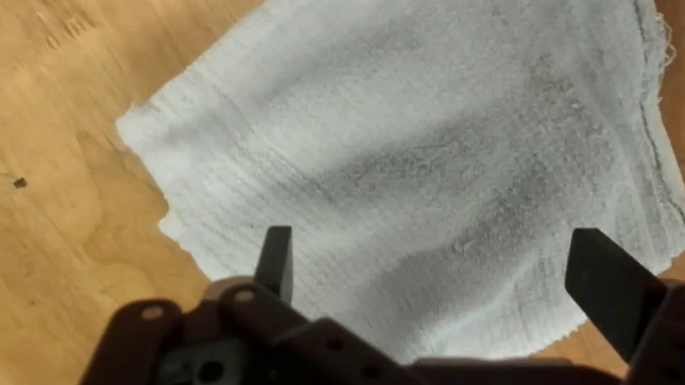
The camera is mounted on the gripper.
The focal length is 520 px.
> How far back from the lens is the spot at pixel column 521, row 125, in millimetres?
234 mm
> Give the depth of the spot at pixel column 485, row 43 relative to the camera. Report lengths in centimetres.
22.0 cm
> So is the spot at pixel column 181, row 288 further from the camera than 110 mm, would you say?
Yes
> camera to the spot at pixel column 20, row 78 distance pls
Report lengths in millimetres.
218 mm
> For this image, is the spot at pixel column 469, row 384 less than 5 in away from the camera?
Yes
